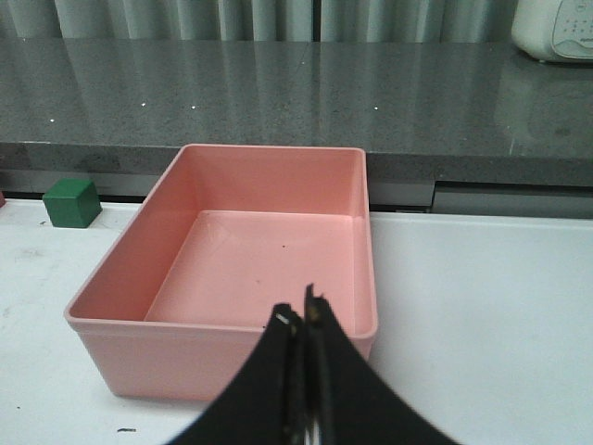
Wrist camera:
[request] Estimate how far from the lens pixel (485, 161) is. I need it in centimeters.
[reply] Roughly 59.4 cm from the viewpoint.
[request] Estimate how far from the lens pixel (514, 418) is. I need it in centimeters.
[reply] Roughly 38.5 cm from the viewpoint.
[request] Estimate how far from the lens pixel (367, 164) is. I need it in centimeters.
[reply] Roughly 61.8 cm from the viewpoint.
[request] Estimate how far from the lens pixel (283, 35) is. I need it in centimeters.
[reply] Roughly 116.2 cm from the viewpoint.
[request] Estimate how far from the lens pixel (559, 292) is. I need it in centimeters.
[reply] Roughly 51.0 cm from the viewpoint.
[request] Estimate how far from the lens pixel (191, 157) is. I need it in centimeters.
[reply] Roughly 60.7 cm from the viewpoint.
